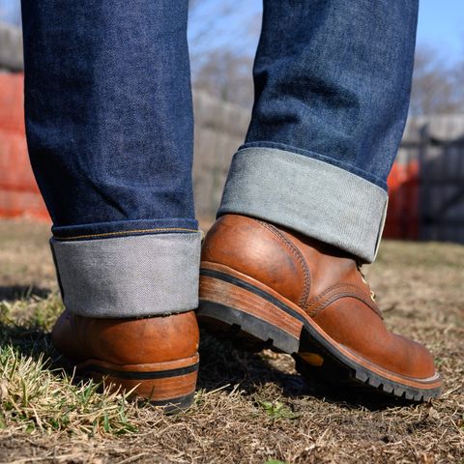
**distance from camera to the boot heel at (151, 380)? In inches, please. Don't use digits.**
Forty-two inches

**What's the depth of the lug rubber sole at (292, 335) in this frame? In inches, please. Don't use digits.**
Forty-three inches

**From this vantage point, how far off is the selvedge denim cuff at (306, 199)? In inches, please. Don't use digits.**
Forty-three inches

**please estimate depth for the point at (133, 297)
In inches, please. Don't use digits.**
Forty-one inches

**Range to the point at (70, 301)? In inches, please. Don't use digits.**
Forty-two inches

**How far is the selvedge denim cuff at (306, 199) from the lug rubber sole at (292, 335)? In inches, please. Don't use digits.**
Six inches

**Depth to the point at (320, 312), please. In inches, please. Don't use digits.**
Forty-four inches

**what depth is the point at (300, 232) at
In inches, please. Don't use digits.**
Forty-three inches

